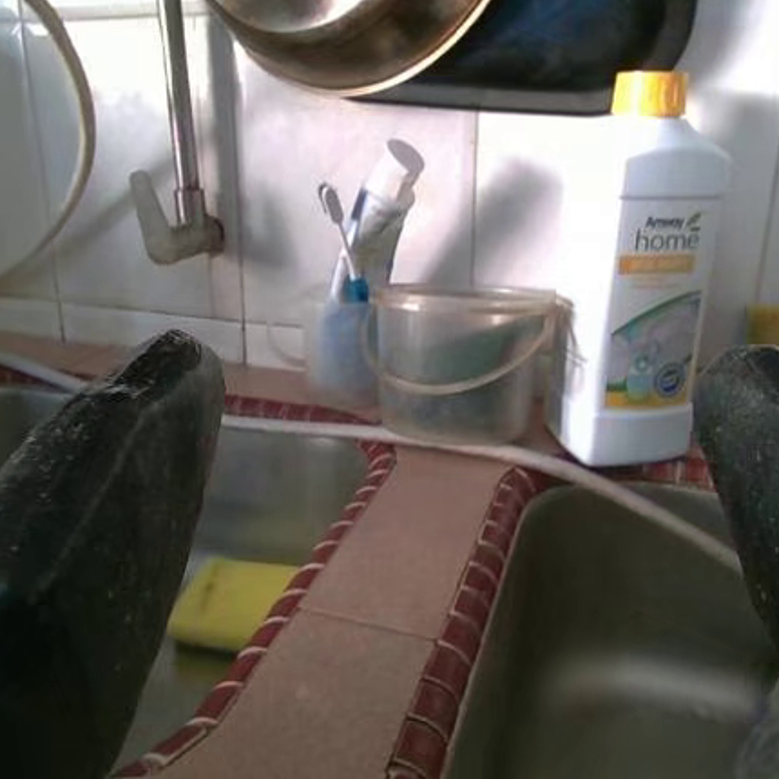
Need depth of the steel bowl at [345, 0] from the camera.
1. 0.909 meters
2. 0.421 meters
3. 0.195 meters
2
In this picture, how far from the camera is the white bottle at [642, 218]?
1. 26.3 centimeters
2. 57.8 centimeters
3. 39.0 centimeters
3
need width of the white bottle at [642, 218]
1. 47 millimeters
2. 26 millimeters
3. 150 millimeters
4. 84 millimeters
4
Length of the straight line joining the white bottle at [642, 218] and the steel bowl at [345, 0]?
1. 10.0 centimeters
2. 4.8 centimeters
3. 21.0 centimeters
3
